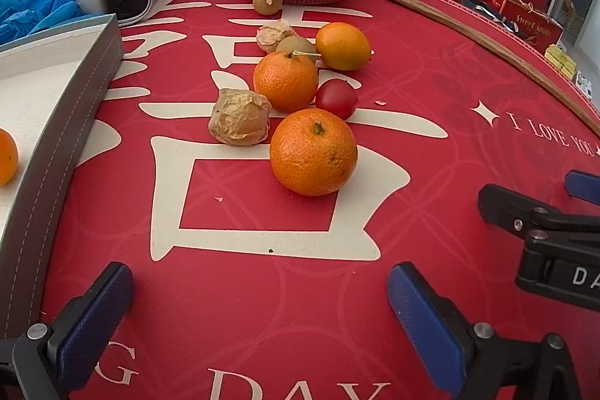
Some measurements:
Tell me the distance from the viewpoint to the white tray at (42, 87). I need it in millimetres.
The camera is separated from the white tray at (42, 87) by 185 millimetres.
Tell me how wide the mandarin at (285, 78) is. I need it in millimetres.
The real-world width of the mandarin at (285, 78) is close to 34 millimetres.
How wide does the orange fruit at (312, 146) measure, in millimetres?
The orange fruit at (312, 146) measures 36 millimetres across.
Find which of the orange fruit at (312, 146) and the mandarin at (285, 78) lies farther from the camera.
Comparing the orange fruit at (312, 146) with the mandarin at (285, 78), the object at greater depth is the mandarin.
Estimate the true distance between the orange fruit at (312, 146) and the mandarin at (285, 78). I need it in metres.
The orange fruit at (312, 146) and the mandarin at (285, 78) are 0.050 metres apart.
